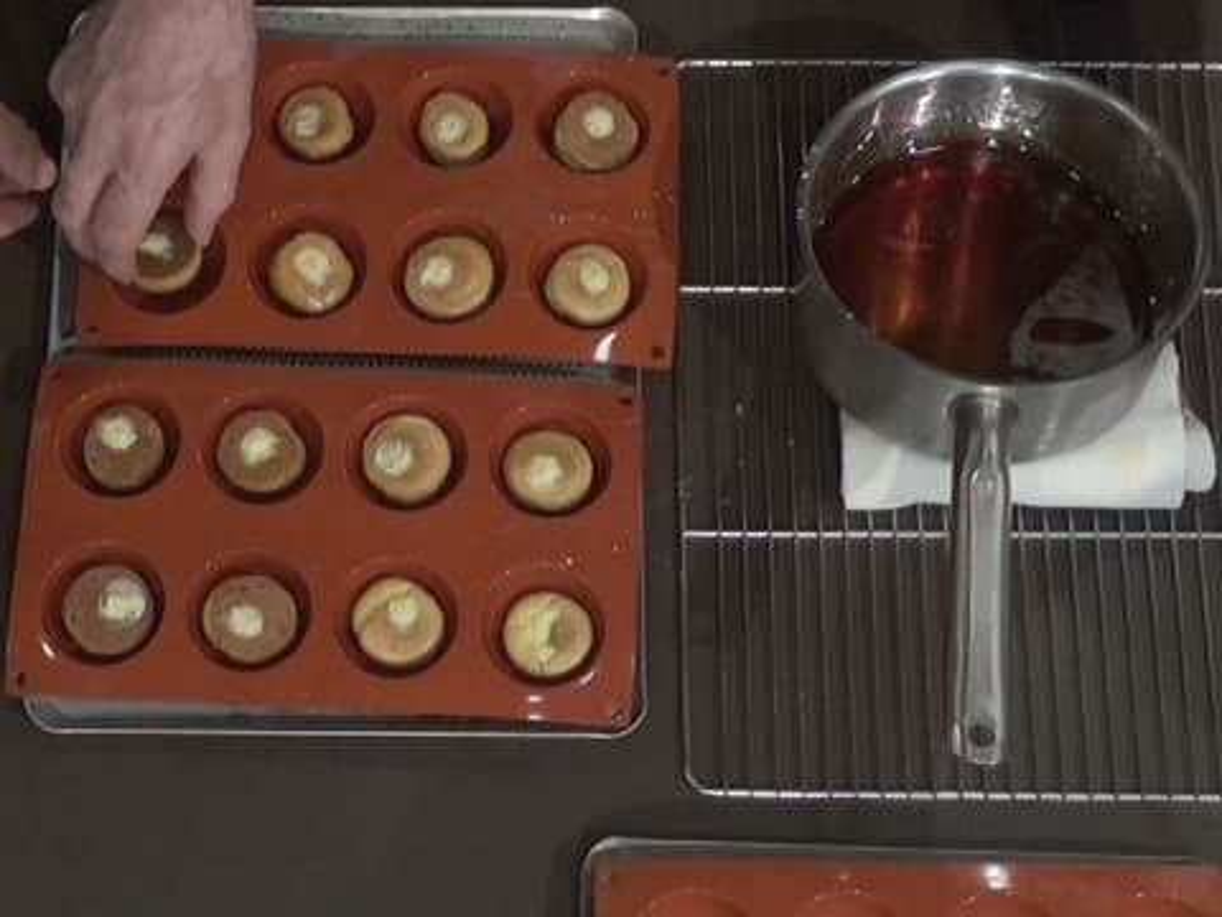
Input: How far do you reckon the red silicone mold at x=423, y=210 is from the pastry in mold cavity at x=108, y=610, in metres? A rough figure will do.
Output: 0.26 m.
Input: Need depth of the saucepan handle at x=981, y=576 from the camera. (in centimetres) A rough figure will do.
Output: 114 cm.
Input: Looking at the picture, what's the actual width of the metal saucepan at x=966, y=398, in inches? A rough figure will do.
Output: 7 in.
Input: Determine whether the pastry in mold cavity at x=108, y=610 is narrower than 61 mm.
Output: Yes.
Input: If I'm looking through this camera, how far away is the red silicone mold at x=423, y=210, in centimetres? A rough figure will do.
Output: 131 cm.
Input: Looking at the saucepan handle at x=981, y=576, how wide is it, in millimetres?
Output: 24 mm.
